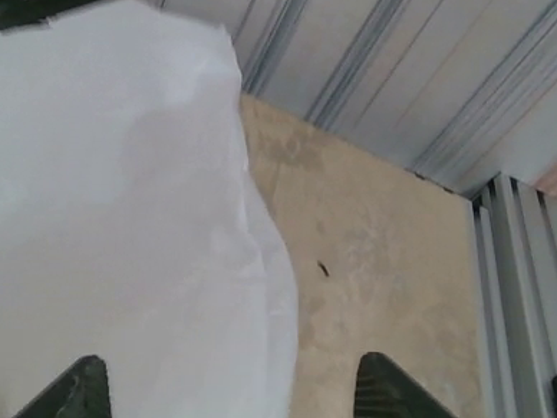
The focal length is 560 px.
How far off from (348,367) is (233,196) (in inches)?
5.14

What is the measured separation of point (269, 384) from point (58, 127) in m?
0.205

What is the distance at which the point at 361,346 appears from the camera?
344 mm

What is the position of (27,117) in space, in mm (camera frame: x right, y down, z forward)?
(-161, -59, 343)

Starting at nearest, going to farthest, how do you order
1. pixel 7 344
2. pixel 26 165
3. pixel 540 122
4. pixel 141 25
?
pixel 7 344 → pixel 26 165 → pixel 141 25 → pixel 540 122

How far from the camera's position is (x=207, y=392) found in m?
0.282

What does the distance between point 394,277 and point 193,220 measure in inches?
5.76

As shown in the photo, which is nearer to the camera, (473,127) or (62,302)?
(62,302)

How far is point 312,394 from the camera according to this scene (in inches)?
12.14

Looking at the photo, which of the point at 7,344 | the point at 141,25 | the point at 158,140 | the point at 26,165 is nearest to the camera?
the point at 7,344

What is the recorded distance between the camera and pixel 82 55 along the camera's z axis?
1.317 ft

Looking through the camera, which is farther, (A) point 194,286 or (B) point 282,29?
(B) point 282,29

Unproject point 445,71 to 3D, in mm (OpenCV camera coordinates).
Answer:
(145, -120, 498)

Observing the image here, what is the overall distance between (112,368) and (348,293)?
0.161 metres

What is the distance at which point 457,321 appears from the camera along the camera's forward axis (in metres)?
0.397

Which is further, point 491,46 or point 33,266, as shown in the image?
point 491,46

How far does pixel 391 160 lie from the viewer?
56.5 cm

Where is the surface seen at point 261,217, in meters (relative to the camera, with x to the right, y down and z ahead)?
(-0.012, 0.006, 0.377)

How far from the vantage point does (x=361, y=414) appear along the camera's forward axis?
9.3 cm

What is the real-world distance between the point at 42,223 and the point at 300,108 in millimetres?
305

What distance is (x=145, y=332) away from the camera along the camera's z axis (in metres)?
0.287

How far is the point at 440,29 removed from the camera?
47.5cm

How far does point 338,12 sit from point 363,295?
246mm
